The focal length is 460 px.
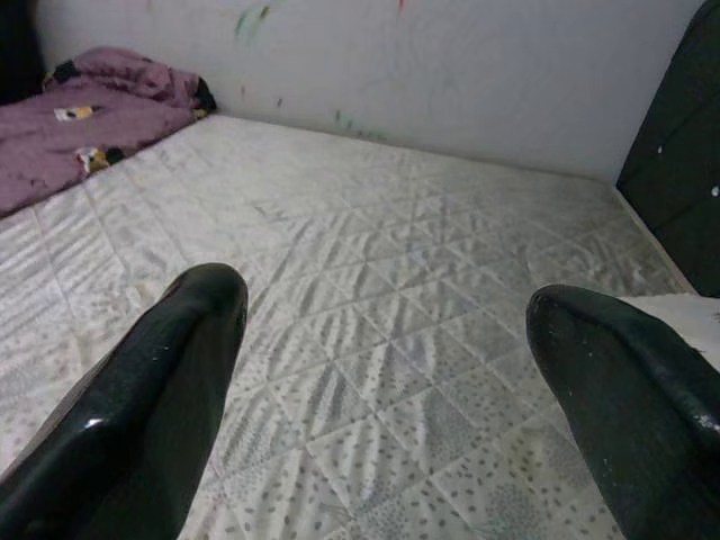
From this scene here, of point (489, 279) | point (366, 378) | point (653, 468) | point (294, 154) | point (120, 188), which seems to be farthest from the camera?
point (294, 154)

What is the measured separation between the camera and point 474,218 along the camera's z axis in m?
1.050

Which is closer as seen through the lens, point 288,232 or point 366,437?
point 366,437

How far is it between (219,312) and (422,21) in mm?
1351

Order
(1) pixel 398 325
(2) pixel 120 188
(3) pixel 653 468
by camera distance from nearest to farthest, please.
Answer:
(3) pixel 653 468
(1) pixel 398 325
(2) pixel 120 188

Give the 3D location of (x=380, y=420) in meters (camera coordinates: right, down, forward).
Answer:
(0.023, 0.187, 0.562)

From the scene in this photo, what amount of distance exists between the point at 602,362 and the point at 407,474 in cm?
48.2

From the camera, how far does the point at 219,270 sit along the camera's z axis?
96 millimetres

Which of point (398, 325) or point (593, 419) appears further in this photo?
point (398, 325)

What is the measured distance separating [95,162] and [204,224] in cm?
35.9

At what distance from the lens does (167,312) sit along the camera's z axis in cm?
7.5

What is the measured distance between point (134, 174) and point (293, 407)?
74.9 cm

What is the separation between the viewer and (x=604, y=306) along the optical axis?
0.266 feet

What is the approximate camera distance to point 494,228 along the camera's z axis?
1020mm

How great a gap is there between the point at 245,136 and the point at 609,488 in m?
1.361

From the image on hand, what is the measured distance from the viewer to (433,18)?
1.224m

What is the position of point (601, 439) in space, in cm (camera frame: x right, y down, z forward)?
(4.1, 2.9, 7.7)

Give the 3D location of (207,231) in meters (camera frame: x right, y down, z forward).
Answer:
(-0.298, -0.072, 0.874)

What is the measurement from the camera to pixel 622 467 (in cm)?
7.2

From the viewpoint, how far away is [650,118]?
46.79 inches

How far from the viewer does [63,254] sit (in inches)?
29.98

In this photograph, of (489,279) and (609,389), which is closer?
(609,389)

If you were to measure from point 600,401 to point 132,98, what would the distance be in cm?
155.8
